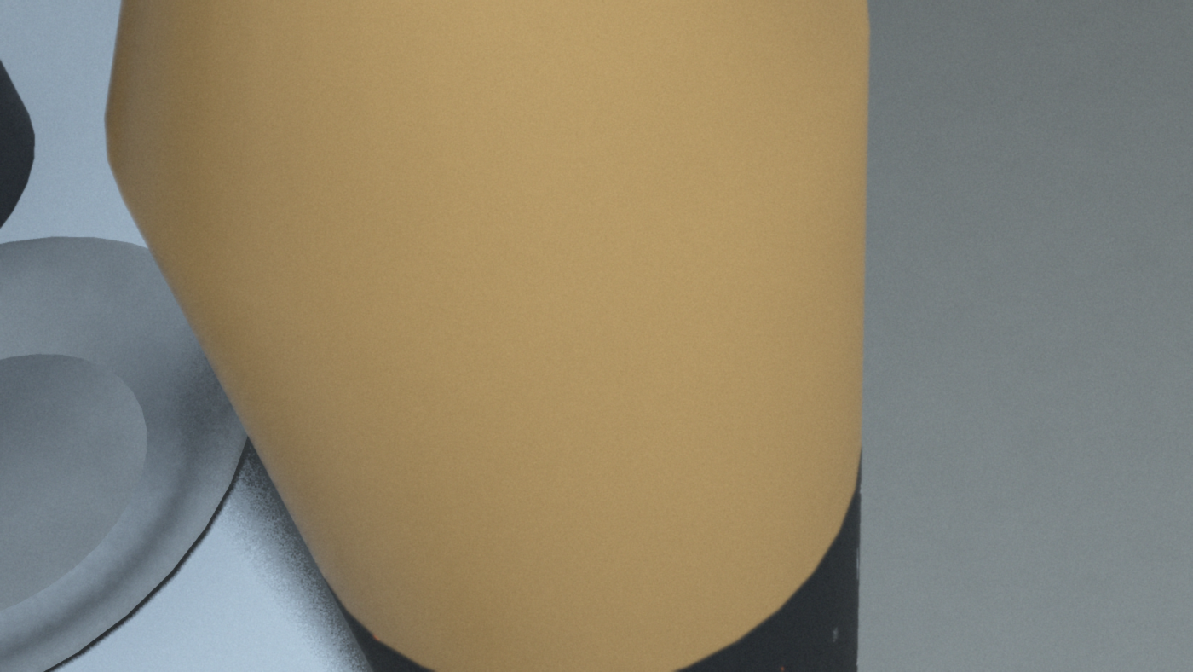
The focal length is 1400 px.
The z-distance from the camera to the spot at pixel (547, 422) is one hundred forty-six millimetres.
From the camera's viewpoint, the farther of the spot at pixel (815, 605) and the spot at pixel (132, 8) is the spot at pixel (815, 605).
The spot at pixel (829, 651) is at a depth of two hundred twenty-three millimetres.
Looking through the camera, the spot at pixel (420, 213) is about one hundred twenty-nine millimetres away.
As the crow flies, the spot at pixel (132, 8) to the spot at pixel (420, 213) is forty millimetres.
